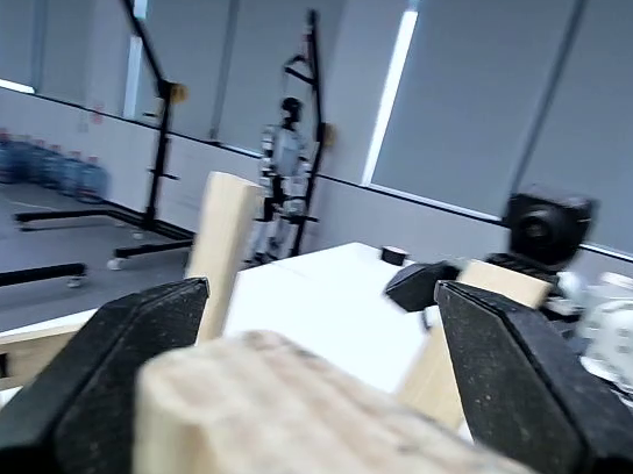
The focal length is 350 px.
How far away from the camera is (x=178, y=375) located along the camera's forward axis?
5.4 centimetres

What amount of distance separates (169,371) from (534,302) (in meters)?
0.171

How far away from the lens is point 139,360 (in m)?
0.066

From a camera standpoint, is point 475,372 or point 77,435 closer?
point 77,435

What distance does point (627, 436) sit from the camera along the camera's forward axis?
0.043m

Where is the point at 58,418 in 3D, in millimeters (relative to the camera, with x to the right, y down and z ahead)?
(-33, 24, 45)

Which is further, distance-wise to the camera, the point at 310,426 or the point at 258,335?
the point at 258,335

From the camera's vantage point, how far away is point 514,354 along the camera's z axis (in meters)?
0.060

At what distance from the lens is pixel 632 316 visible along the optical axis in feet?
0.823

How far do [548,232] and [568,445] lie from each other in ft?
0.594

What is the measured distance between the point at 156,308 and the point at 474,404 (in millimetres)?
71

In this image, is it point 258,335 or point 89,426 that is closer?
point 89,426

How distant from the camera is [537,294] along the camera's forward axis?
6.64 inches

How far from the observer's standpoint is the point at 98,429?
5.3 centimetres

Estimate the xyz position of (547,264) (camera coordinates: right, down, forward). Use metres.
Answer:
(0.137, 0.016, 0.205)

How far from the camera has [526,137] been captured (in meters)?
2.039

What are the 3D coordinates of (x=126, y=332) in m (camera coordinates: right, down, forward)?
(-0.034, 0.017, 0.064)

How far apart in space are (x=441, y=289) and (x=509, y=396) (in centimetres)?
3.7

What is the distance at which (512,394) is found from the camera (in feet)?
0.196

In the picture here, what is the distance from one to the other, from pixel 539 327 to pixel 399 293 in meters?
0.123

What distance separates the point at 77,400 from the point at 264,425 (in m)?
0.026
